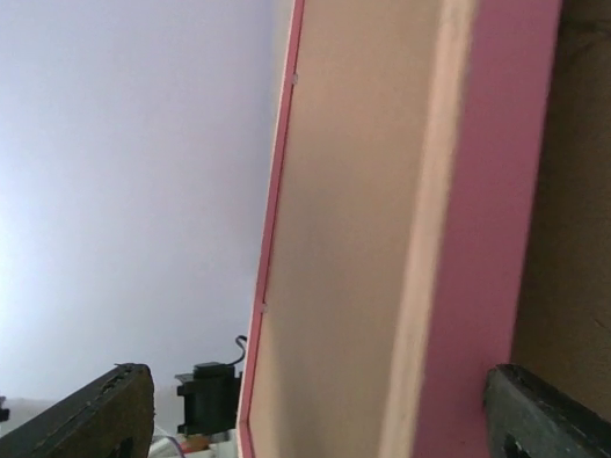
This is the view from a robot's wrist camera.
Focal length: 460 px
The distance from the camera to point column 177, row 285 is 90.0cm.
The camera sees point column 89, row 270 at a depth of 85.9cm.
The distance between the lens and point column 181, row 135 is 82.1cm.
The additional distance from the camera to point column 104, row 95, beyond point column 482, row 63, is 68.4cm.
